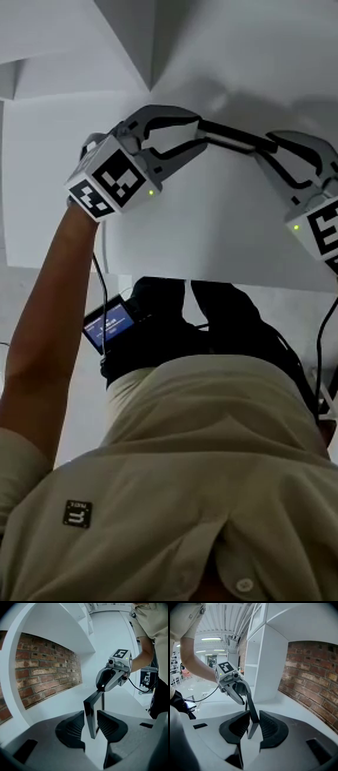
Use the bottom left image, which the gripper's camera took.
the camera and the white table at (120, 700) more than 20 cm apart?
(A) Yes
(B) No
(A)
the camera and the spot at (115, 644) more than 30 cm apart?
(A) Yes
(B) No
(A)
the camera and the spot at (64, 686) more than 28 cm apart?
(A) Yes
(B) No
(A)
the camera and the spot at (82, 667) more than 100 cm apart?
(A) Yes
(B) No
(B)
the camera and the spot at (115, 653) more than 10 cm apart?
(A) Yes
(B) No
(A)
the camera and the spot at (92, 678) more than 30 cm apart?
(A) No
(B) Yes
(B)
